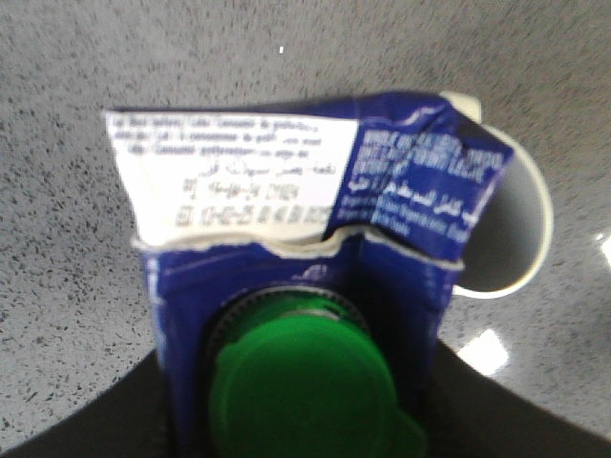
| depth at the surface at <437, 309> | 3 in |
| dist the surface at <264, 192> to the surface at <397, 78> | 12 in |
| depth of the surface at <142, 343> | 11 in |
| 3D dist the surface at <357, 107> to the surface at <142, 343> | 9 in |
| spatial distance the surface at <567, 402> to the surface at <301, 153> | 14 in |
| measured depth of the surface at <301, 153> | 3 in |
| the surface at <397, 78> camera distance | 14 in |
